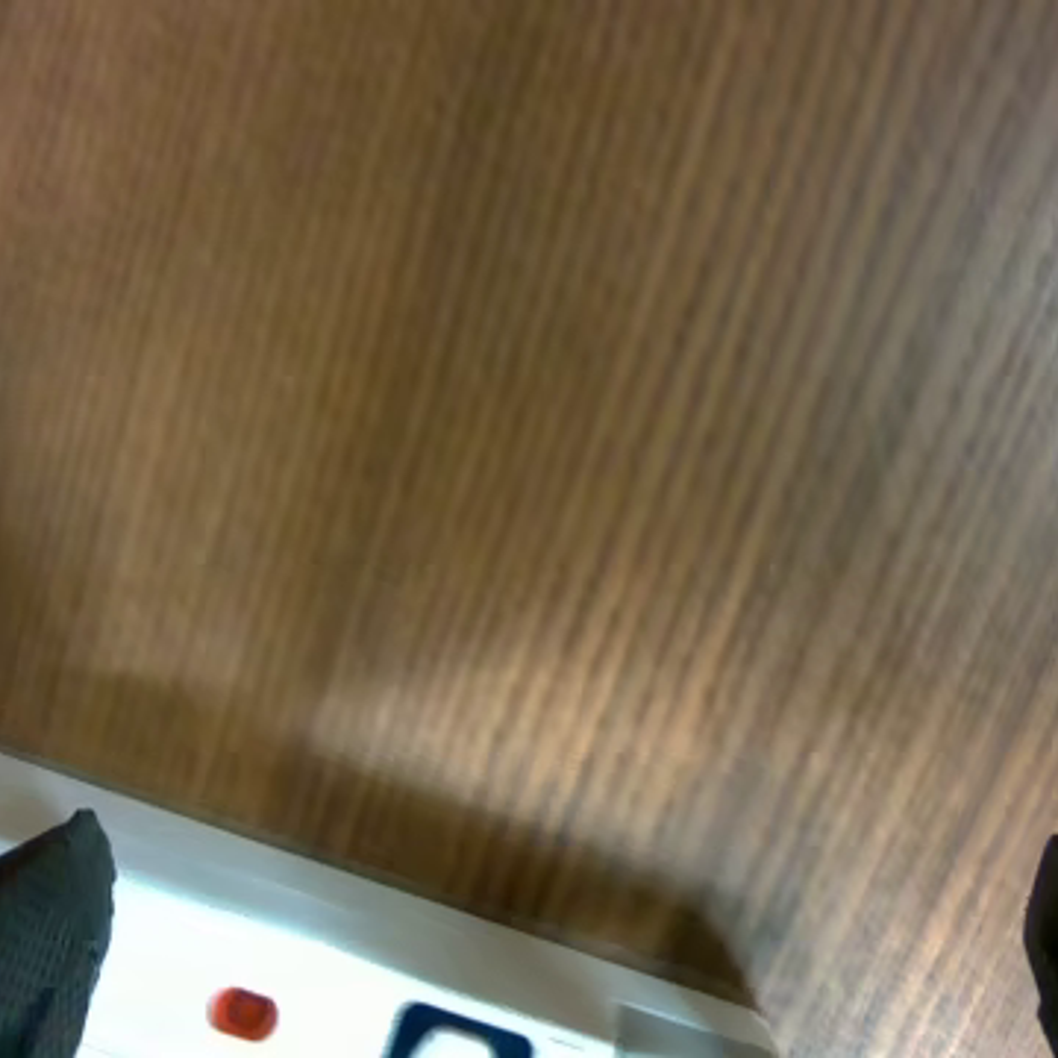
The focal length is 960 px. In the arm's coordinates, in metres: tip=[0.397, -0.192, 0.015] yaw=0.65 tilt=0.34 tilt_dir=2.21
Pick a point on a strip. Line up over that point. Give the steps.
Strip: pixel (324, 947)
Spot straight below the gripper: (572, 786)
Offset right in the image ≈ -0.026 m
Offset up in the image ≈ -0.011 m
Image right, in the arm's axes = (cos(yaw), sin(yaw)) = (cos(0.65), sin(0.65)) = (0.796, 0.605)
Image up, in the arm's axes = (-sin(yaw), cos(yaw)) = (-0.605, 0.796)
Move = offset right · image right + offset up · image up = -0.026 · (0.796, 0.605) + (-0.011) · (-0.605, 0.796) = (-0.014, -0.024) m
Goal = tip + move = (0.397, -0.192) + (-0.014, -0.024) = (0.383, -0.216) m
Length of the move = √((-0.014)² + (-0.024)²) = 0.028 m
Lined up before moving (within 0.02 m)? 0.028 ≥ 0.02, so no
